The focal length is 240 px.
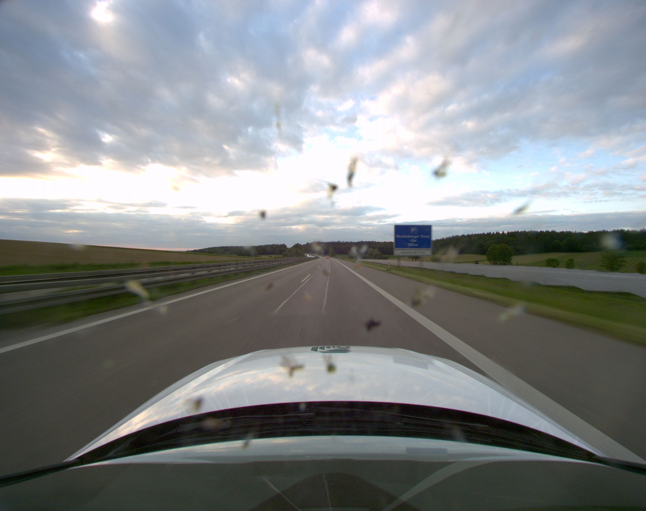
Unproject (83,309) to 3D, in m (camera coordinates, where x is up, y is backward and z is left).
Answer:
(-1.62, -7.11, 7.18)

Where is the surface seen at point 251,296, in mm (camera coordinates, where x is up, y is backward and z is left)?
(-1613, -9303, 2936)

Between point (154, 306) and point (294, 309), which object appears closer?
point (294, 309)

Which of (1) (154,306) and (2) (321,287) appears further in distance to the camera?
(2) (321,287)

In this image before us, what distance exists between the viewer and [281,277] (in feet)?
58.6

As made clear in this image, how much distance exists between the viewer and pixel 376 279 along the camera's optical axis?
14911 millimetres

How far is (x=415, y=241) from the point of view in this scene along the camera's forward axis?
25.5 m

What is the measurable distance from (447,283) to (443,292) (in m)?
3.03

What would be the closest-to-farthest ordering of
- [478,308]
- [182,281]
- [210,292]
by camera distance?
[478,308] < [210,292] < [182,281]

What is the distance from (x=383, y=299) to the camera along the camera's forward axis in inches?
329

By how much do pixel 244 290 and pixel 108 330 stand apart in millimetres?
5954

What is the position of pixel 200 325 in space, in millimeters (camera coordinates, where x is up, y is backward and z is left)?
(-1572, -5379, 2821)

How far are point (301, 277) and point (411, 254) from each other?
44.8 feet

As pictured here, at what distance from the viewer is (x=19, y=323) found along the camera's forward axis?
5665 mm

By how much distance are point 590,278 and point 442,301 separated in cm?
8081

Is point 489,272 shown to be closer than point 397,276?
No

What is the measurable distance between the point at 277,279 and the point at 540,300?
13.2m

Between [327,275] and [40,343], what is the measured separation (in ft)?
50.2

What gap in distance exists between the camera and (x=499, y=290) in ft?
34.1

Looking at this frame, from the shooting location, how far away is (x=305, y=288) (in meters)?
11.4

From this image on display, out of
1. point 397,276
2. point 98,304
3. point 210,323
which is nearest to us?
point 210,323

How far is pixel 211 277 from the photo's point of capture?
47.0ft

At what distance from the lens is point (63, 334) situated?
16.0 ft
